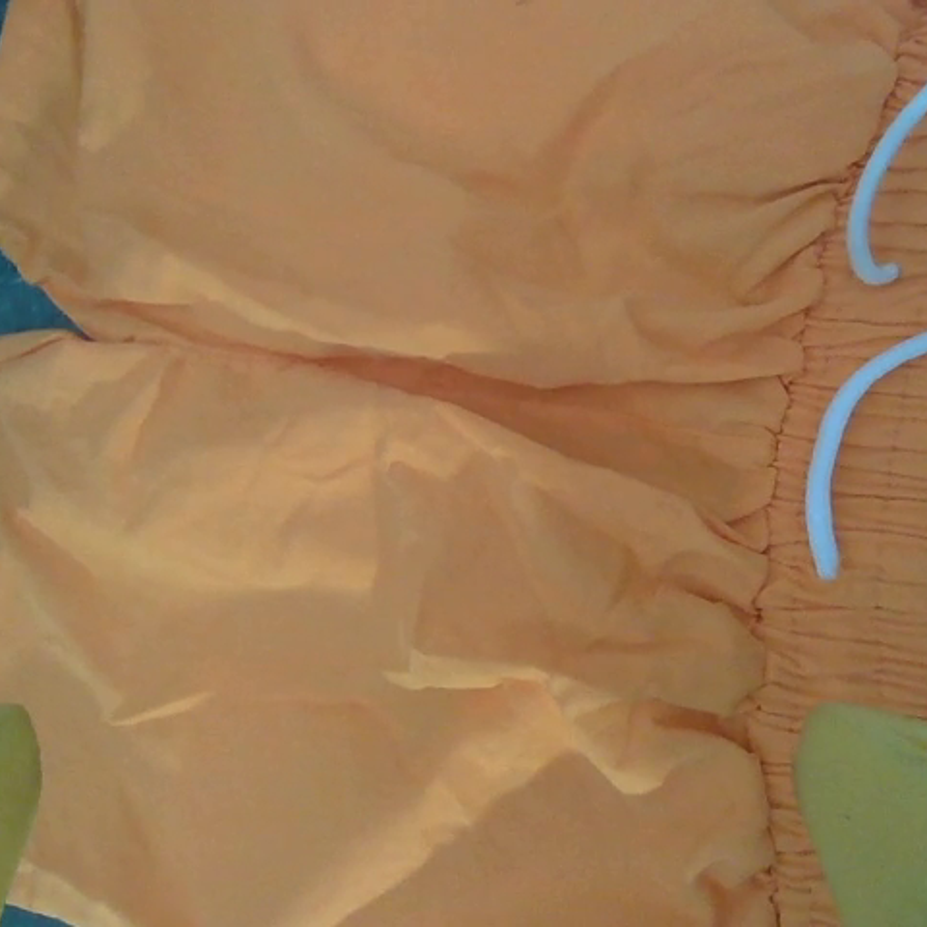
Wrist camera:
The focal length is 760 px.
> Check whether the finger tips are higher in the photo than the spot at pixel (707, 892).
yes
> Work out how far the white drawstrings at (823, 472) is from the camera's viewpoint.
0.182 metres
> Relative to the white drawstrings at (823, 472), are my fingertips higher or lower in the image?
lower
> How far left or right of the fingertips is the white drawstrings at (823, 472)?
right by 0.099 metres
